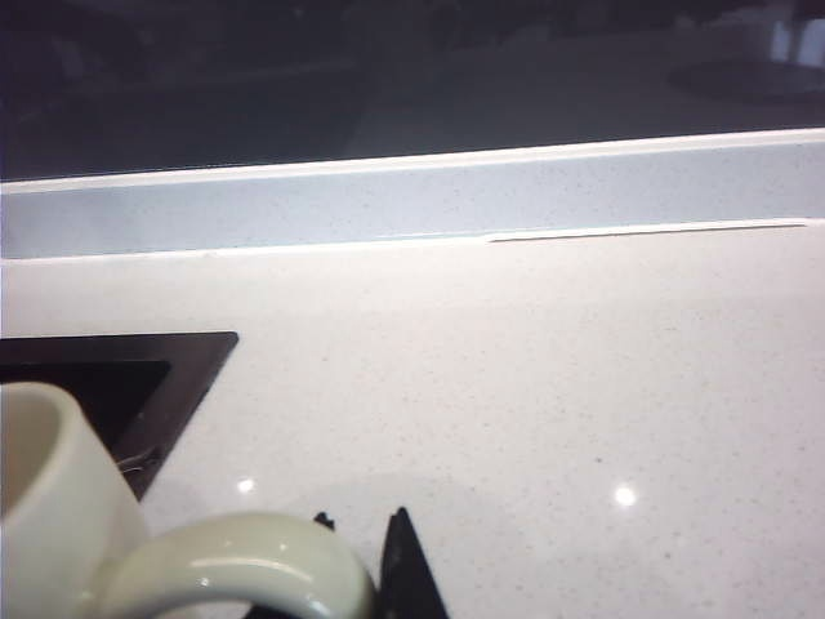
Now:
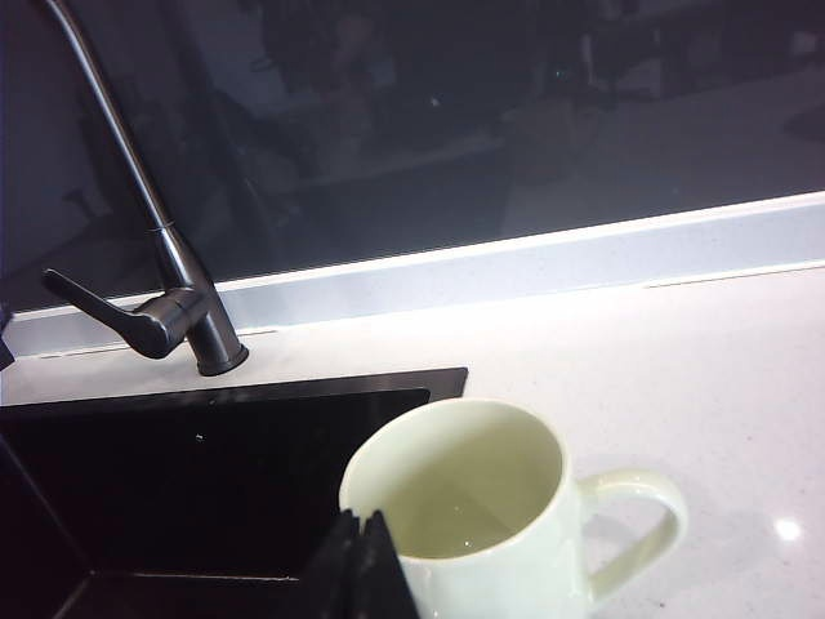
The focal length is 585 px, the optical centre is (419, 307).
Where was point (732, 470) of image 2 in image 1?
[569, 508]
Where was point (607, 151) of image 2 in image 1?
[457, 51]
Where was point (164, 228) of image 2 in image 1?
out of view
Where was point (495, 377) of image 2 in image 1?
[275, 348]
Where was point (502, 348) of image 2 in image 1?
[295, 308]
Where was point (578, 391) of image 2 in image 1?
[380, 374]
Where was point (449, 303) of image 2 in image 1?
[243, 244]
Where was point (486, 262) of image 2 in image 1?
[292, 190]
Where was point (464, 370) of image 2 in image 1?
[232, 337]
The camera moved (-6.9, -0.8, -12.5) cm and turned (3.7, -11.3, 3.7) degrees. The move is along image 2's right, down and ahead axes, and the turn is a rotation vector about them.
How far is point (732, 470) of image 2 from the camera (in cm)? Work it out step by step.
In image 1: (569, 508)
Lens distortion: small
With the camera's turn undone = (569, 508) rotated by (-3.7, 11.3, -3.7) degrees = (722, 554)
Shift in y = 554 - 470 = 84 px
Pixels from centre = 554 - 307 = 247 px
Depth = (focal length * move down - pixels from centre * move ahead) / shift = (585 * (-0.8) - 247 * (-12.5)) / 84 = (-468 - (-3087.5)) / 84 = 2619.5 / 84 = 31.2 cm
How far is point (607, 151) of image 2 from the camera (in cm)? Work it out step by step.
In image 1: (457, 51)
Lens distortion: small
With the camera's turn undone = (457, 51) rotated by (-3.7, 11.3, -3.7) degrees = (558, 82)
Shift in y = 82 - 151 = -69 px
Pixels from centre = 82 - 307 = -225 px
Depth = (focal length * move down - pixels from centre * move ahead) / shift = (585 * (-0.8) - (-225) * (-12.5)) / (-69) = (-468 - 2812.5) / (-69) = -3280.5 / (-69) = 47.5 cm
